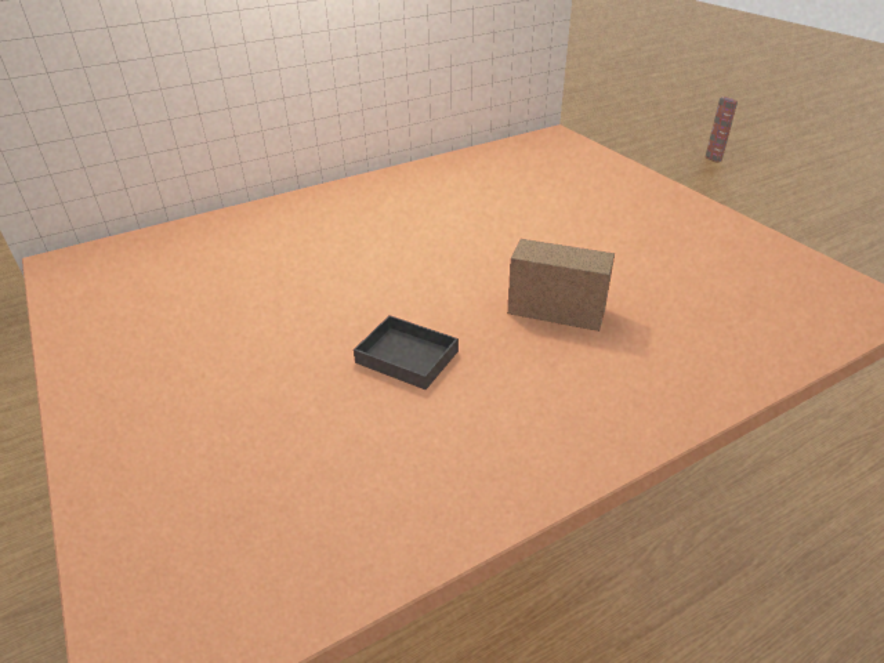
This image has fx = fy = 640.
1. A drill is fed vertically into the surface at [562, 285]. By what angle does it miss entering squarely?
~90 deg
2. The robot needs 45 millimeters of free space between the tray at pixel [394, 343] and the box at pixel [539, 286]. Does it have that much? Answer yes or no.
yes
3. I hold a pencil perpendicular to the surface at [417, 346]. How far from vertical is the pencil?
~2 deg
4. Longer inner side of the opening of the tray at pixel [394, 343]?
~92 millimeters
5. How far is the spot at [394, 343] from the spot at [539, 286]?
~189 millimeters
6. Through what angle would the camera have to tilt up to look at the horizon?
~38 deg
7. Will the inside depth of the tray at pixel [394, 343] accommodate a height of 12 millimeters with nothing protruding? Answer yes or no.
yes
